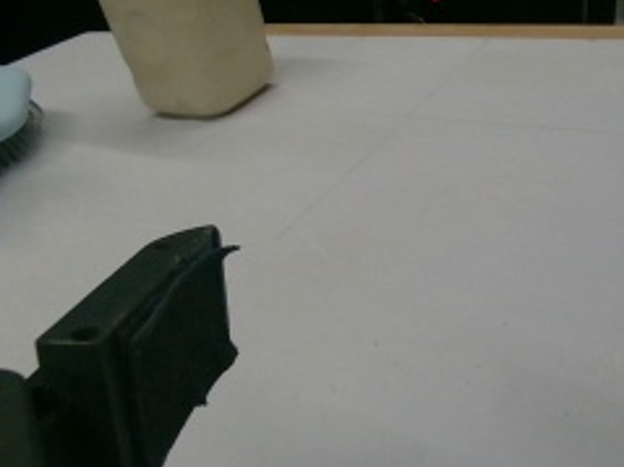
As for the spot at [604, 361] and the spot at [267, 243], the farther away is the spot at [267, 243].
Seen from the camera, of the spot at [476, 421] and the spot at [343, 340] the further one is the spot at [343, 340].
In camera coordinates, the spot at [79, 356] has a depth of 6.6 cm.
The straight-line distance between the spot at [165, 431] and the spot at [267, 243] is 19.0 cm.
